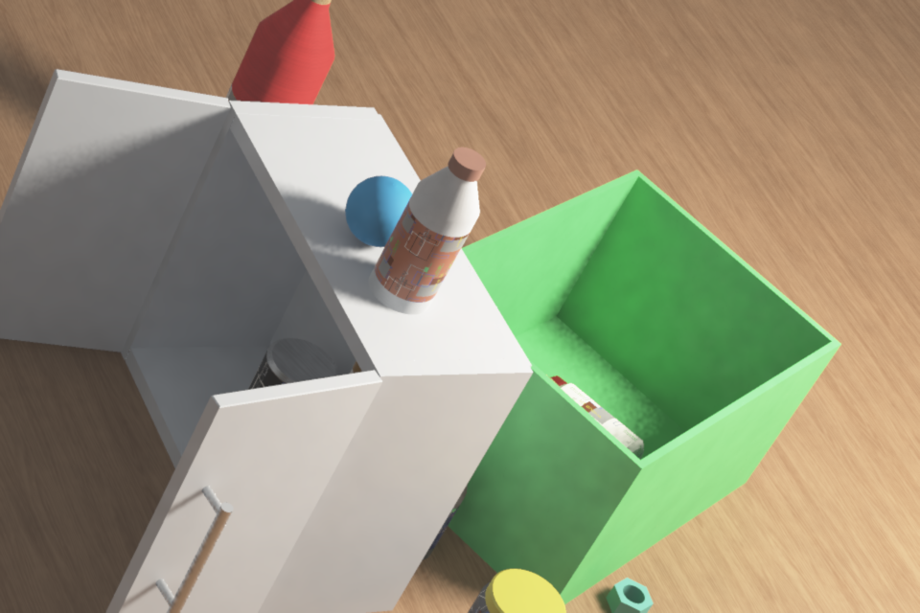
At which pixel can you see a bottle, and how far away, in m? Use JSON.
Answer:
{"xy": [428, 235], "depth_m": 2.073}

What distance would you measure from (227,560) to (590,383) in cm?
71.2

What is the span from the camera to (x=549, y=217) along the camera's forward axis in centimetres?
254.0

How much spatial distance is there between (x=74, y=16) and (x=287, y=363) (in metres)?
0.712

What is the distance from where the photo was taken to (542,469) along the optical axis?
2.355 meters

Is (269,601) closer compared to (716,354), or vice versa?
(269,601)

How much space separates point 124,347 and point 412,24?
34.18 inches

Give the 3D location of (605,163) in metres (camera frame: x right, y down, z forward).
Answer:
(0.186, -0.183, 3.092)

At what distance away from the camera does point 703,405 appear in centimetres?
270.5

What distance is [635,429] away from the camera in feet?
8.843

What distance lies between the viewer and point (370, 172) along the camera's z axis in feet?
7.434

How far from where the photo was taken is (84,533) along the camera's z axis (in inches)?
88.03

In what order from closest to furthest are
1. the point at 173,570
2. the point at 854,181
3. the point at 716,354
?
the point at 173,570, the point at 716,354, the point at 854,181

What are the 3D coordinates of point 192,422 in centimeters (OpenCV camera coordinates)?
(-26.4, 11.5, 238.1)

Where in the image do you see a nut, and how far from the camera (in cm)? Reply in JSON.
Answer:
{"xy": [629, 598], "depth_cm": 247.9}

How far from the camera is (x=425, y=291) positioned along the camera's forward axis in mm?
2114

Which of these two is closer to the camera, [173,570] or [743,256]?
[173,570]

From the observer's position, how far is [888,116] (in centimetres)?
350.8

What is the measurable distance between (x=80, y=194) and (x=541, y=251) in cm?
54.9
